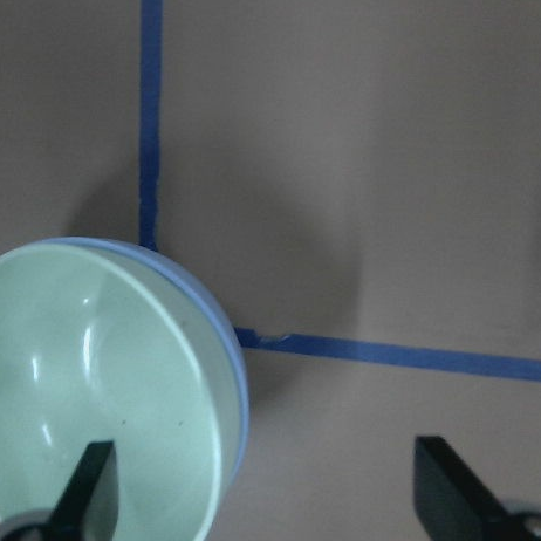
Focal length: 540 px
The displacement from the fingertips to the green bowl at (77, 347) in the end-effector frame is 0.084 meters left, 0.002 meters up and 0.111 meters forward.
